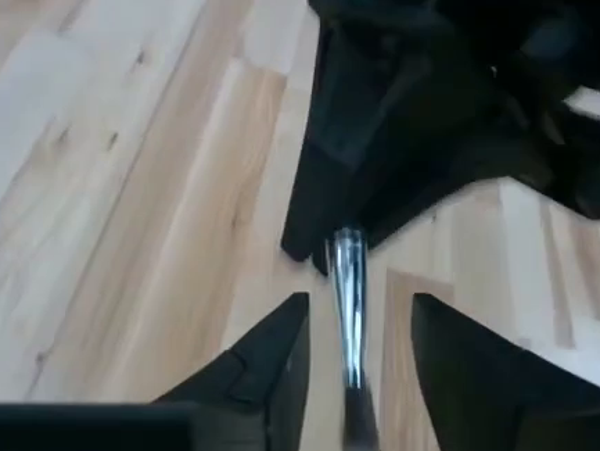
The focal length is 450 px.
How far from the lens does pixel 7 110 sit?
0.279 meters

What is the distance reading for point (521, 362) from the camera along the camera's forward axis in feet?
0.223

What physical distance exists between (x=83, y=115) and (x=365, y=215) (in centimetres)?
23.0

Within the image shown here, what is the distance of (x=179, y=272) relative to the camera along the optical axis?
248 millimetres

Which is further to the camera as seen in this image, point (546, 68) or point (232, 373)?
point (546, 68)

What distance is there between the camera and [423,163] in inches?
5.10

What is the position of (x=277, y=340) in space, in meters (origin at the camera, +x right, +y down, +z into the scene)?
(-0.004, 0.020, 0.078)

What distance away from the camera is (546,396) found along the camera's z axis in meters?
0.058

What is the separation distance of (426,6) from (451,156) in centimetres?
4.2

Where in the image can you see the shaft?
(348, 310)

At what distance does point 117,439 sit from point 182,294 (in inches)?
8.37

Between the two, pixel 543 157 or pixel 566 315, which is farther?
pixel 566 315

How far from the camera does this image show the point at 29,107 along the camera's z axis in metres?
0.284

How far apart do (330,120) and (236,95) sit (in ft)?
0.740

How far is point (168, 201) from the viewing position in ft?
0.886

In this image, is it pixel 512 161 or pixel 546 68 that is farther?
pixel 512 161

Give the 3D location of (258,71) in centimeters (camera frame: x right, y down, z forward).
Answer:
(-3.1, -11.7, 34.8)

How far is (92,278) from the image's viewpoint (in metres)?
0.236
